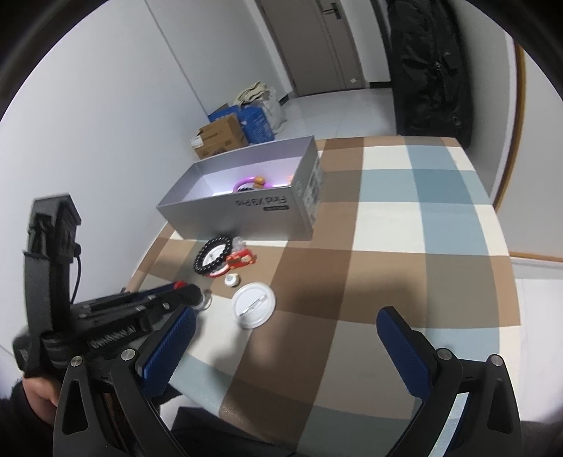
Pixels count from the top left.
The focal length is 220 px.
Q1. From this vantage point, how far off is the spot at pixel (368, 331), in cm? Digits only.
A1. 13.1

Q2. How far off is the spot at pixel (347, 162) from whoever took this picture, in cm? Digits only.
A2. 26.5

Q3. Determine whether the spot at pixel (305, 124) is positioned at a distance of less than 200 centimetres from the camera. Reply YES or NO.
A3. YES

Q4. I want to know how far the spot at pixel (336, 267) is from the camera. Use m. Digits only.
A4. 0.173

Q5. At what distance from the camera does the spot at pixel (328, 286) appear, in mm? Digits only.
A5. 165

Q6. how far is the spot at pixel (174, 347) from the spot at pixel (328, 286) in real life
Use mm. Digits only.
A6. 120

